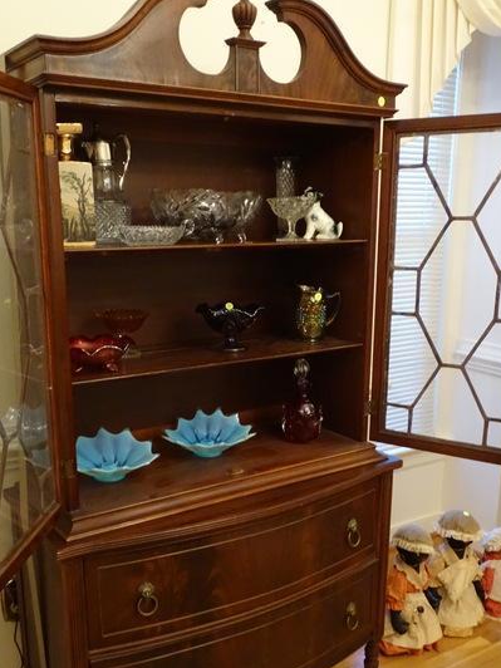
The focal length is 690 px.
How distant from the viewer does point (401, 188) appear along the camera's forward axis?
6.82ft

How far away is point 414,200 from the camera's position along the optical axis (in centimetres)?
208

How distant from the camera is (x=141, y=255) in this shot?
1913 mm

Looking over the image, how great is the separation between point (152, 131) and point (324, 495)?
3.47 ft

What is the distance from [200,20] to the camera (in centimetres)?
197

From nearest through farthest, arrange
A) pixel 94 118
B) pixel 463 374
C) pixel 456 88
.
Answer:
pixel 94 118 → pixel 463 374 → pixel 456 88

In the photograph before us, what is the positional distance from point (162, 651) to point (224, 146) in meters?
1.36

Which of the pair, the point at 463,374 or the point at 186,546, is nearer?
the point at 186,546

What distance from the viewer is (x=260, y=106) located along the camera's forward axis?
1.68 metres

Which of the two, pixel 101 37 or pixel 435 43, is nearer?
pixel 101 37

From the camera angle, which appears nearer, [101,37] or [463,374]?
[101,37]

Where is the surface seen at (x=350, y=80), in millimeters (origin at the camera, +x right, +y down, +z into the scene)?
(253, -634, 1819)

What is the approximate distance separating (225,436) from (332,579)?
495mm

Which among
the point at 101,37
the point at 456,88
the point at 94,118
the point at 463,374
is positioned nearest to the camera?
the point at 101,37

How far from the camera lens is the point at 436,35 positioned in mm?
2318

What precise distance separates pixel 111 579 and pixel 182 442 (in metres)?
0.44

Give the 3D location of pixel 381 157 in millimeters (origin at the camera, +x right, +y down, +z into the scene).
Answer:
(355, -475, 1937)

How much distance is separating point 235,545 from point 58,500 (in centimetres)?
44

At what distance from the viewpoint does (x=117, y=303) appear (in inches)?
74.5

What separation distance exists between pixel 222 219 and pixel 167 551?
865 millimetres

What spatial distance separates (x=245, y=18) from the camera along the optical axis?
1.66 metres

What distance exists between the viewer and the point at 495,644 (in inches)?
94.2

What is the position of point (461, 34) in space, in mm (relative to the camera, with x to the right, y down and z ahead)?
(687, -969, 2364)
